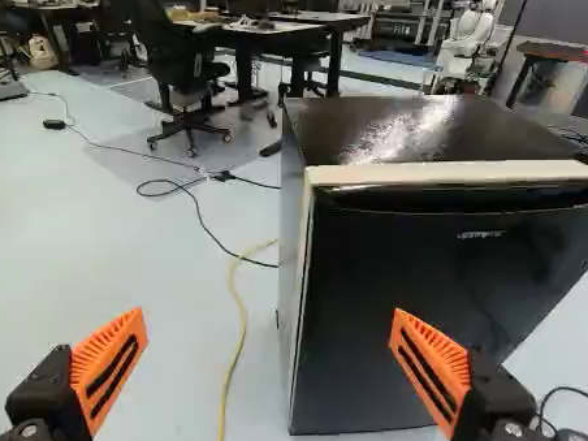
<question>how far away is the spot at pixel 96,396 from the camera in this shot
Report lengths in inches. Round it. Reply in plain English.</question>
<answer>Maybe 5 inches.</answer>
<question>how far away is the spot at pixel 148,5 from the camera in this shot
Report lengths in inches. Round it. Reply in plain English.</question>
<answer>Maybe 69 inches.</answer>
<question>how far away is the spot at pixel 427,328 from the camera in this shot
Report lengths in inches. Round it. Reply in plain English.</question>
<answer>Maybe 6 inches.</answer>
